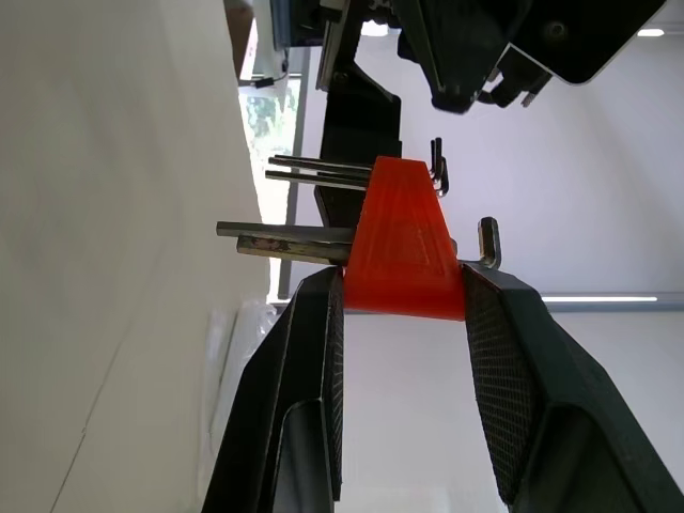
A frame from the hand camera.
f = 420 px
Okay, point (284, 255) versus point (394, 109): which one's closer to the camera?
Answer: point (284, 255)
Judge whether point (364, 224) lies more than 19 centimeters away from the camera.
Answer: nope
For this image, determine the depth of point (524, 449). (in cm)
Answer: 6.4 centimeters
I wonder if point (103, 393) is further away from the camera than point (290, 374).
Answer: yep
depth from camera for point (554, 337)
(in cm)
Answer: 6.7 centimeters
